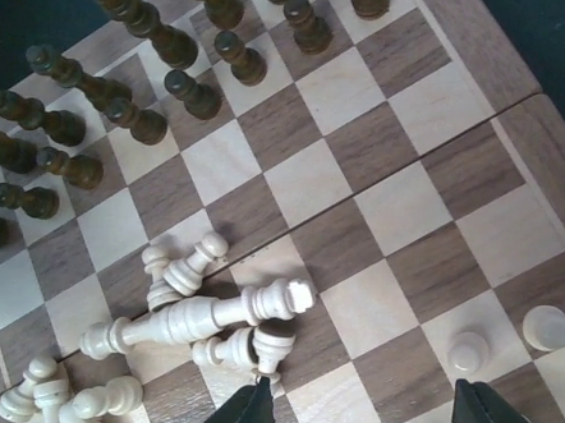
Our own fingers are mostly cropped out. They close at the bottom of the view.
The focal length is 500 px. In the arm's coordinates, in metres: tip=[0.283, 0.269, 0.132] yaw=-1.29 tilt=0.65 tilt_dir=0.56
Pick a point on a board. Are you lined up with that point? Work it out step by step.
Board: pixel (398, 168)
Spot straight below the gripper: (415, 365)
Error right in the image ≈ -0.005 m
Error up in the image ≈ 0.077 m
Image right, in the arm's axes = (cos(yaw), sin(yaw)) = (cos(-1.29), sin(-1.29)) = (0.277, -0.961)
Image up, in the arm's axes = (-sin(yaw), cos(yaw)) = (0.961, 0.277)
Move = error right × image right + error up × image up = -0.005 × (0.277, -0.961) + 0.077 × (0.961, 0.277) = (0.073, 0.026) m
Target = tip + move = (0.283, 0.269) + (0.073, 0.026) = (0.356, 0.295) m
Length of the move = √(0.073² + 0.026²) = 0.077 m
Lined up (within 0.02 m)? 0.077 ≥ 0.02, so no
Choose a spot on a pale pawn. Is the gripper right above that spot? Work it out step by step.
Pale pawn: pixel (119, 395)
Spot straight below the gripper: (415, 365)
Error right in the image ≈ -0.121 m
Error up in the image ≈ -0.014 m
Image right, in the arm's axes = (cos(yaw), sin(yaw)) = (cos(-1.29), sin(-1.29)) = (0.277, -0.961)
Image up, in the arm's axes = (-sin(yaw), cos(yaw)) = (0.961, 0.277)
Move = error right × image right + error up × image up = -0.121 × (0.277, -0.961) + (-0.014) × (0.961, 0.277) = (-0.047, 0.112) m
Target = tip + move = (0.283, 0.269) + (-0.047, 0.112) = (0.236, 0.381) m
Length of the move = √((-0.047)² + 0.112²) = 0.121 m
Lined up (within 0.02 m)? 0.121 ≥ 0.02, so no
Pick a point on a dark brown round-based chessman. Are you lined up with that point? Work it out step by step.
Dark brown round-based chessman: pixel (247, 63)
Spot straight below the gripper: (415, 365)
Error right in the image ≈ -0.067 m
Error up in the image ≈ 0.124 m
Image right, in the arm's axes = (cos(yaw), sin(yaw)) = (cos(-1.29), sin(-1.29)) = (0.277, -0.961)
Image up, in the arm's axes = (-sin(yaw), cos(yaw)) = (0.961, 0.277)
Move = error right × image right + error up × image up = -0.067 × (0.277, -0.961) + 0.124 × (0.961, 0.277) = (0.101, 0.099) m
Target = tip + move = (0.283, 0.269) + (0.101, 0.099) = (0.384, 0.368) m
Length of the move = √(0.101² + 0.099²) = 0.141 m
Lined up (within 0.02 m)? 0.141 ≥ 0.02, so no
